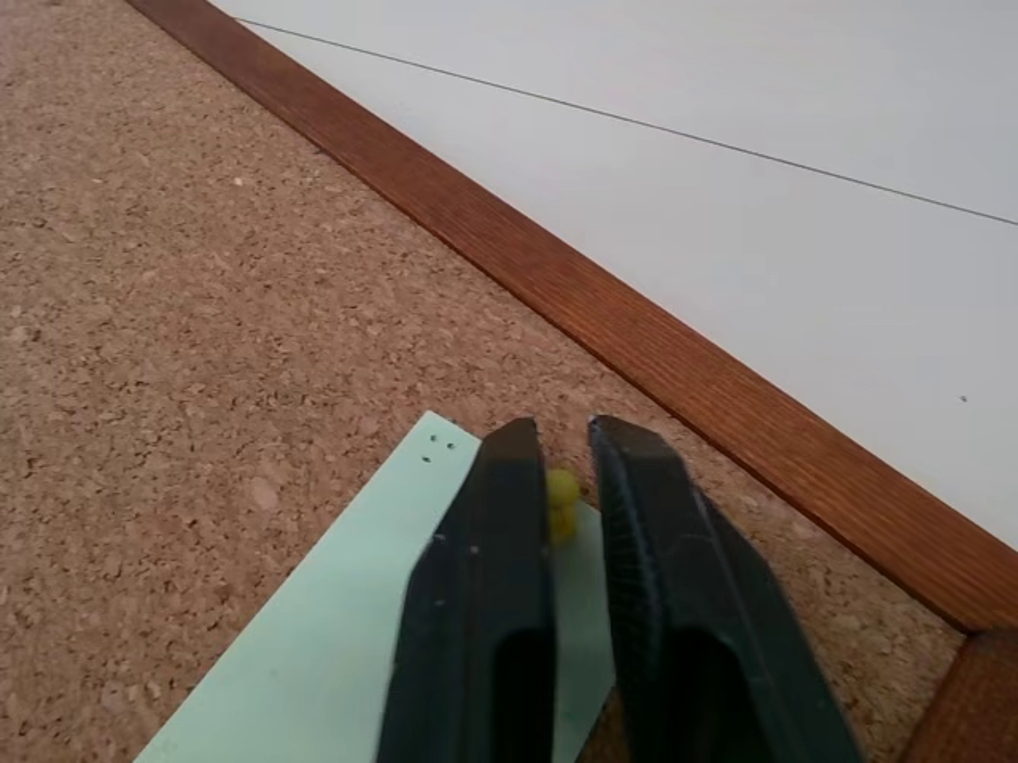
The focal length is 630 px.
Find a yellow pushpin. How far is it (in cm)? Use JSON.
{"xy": [562, 491], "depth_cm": 9.8}
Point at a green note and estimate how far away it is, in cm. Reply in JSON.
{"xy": [368, 636], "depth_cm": 9.2}
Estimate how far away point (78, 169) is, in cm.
15.1
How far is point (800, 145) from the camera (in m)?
0.17
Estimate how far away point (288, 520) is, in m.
0.10
